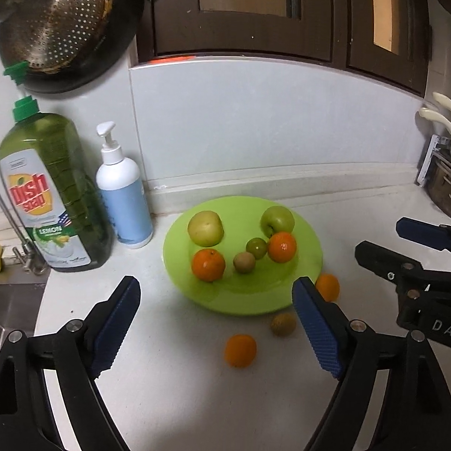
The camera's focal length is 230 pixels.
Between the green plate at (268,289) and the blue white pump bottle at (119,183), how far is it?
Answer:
approx. 22.3 cm
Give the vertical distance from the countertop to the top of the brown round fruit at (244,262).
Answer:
approx. 3.0 cm
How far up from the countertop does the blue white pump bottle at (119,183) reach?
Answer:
approx. 15.6 cm
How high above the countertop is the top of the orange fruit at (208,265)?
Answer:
approx. 4.2 cm
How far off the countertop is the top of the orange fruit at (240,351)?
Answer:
approx. 2.8 cm
